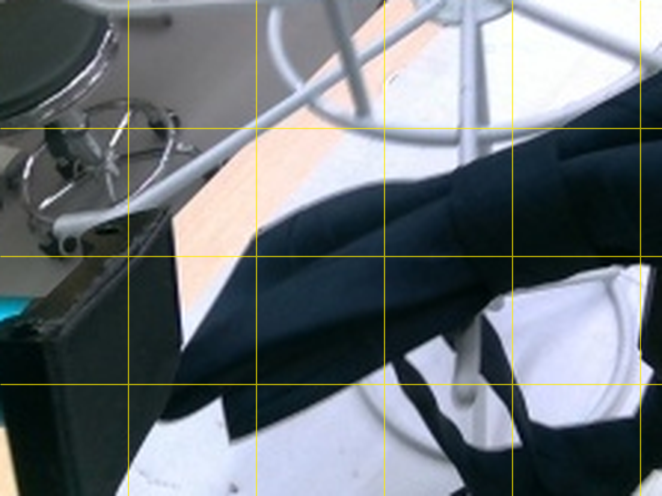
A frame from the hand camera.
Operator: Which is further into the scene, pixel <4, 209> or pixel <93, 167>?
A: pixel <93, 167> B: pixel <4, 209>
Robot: B
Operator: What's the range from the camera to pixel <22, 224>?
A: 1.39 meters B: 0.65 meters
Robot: A
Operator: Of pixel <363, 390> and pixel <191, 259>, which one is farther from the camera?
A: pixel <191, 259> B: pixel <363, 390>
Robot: A
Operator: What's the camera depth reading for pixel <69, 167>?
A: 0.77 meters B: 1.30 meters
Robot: B
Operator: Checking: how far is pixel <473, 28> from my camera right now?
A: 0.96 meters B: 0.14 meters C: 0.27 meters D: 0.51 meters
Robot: B
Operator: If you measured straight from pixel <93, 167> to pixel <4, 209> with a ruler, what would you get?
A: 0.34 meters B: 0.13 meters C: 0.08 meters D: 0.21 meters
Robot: A
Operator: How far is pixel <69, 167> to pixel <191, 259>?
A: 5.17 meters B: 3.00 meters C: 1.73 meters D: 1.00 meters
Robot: D
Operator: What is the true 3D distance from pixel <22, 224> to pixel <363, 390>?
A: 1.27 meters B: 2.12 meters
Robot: A
